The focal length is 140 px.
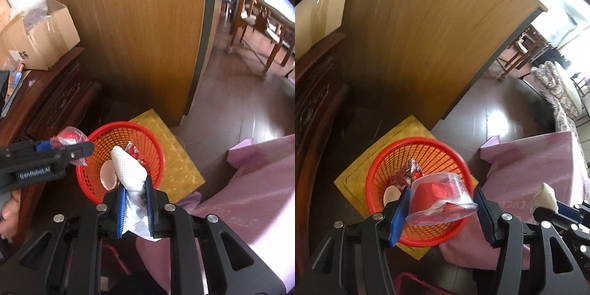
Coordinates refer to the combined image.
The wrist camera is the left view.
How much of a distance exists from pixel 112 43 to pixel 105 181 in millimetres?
482

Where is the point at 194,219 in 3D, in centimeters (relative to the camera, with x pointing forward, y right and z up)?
(7.4, 2.9, -4.3)

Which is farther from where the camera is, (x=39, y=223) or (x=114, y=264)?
(x=39, y=223)

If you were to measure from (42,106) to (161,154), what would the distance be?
16.30 inches

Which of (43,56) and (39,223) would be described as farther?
(39,223)

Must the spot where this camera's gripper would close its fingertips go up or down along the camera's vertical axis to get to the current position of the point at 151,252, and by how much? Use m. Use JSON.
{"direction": "down", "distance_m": 0.164}

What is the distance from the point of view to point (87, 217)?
65 millimetres

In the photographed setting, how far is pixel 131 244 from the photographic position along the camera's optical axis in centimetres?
54.3

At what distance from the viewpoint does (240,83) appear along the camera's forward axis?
31.84 inches

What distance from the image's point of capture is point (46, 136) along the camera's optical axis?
0.422 metres

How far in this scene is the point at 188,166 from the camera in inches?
18.93

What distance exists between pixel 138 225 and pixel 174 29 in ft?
1.363

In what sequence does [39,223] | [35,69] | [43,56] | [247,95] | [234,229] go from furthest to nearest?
[247,95] → [39,223] → [35,69] → [43,56] → [234,229]

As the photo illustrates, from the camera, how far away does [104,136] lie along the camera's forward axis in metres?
0.376

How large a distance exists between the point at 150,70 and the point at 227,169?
58.2 cm

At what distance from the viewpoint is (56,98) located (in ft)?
1.312

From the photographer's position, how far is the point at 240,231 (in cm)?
14.5

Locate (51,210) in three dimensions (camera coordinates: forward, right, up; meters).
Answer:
(0.608, -0.546, -0.375)

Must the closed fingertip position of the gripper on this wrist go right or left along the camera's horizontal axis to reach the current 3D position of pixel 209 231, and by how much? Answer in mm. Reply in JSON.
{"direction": "right", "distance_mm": 43}

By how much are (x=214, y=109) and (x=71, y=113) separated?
766mm

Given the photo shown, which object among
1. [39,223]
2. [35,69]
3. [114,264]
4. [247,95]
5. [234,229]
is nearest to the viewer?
[234,229]

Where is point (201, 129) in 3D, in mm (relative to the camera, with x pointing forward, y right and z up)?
(711, 289, 94)

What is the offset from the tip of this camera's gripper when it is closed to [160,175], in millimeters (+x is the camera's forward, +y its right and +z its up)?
(172, 39, -28)

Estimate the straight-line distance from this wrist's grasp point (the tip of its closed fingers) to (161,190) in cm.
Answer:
35.6

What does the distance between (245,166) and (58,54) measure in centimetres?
89.8

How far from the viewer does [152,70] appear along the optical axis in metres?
0.454

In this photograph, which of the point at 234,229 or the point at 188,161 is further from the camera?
the point at 188,161
